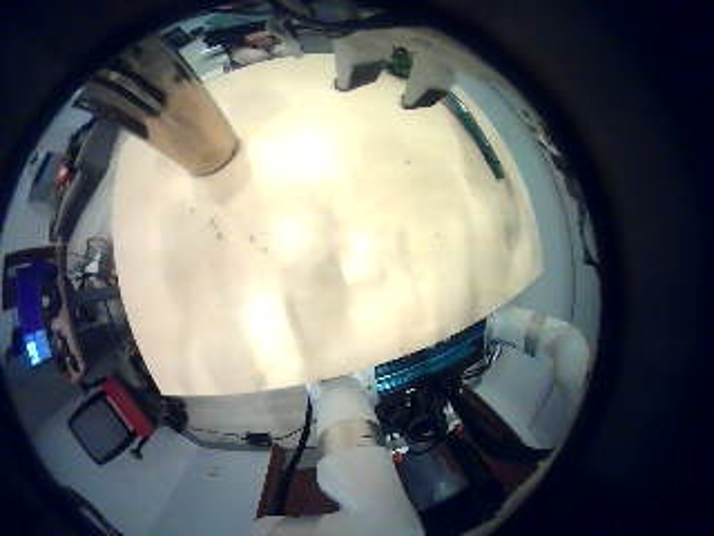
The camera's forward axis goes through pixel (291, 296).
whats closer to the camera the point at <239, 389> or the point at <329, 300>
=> the point at <329, 300>
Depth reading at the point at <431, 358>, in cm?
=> 29.1 centimetres
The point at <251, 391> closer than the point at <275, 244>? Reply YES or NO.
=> NO
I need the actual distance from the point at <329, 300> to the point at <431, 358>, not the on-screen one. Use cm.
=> 29.2 centimetres
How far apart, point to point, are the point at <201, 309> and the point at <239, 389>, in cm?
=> 16.5 centimetres
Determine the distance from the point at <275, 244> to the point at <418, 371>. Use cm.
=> 39.3 centimetres
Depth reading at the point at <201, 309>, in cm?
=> 25.9 centimetres
